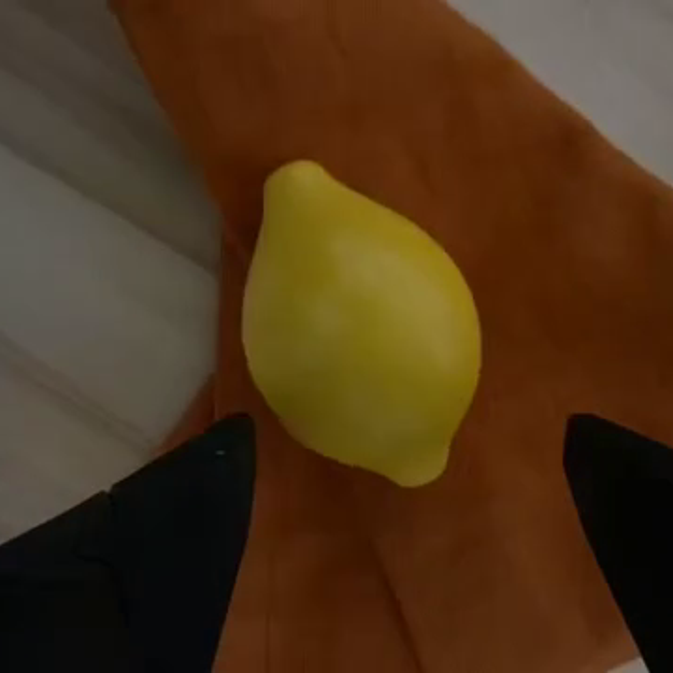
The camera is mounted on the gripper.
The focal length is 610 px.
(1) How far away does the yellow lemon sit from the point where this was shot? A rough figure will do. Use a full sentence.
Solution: In this image, the depth of the yellow lemon is roughly 10 cm.
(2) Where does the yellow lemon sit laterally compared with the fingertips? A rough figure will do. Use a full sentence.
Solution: Measured sideways from the fingers, the position of the yellow lemon is 1 cm to the left.
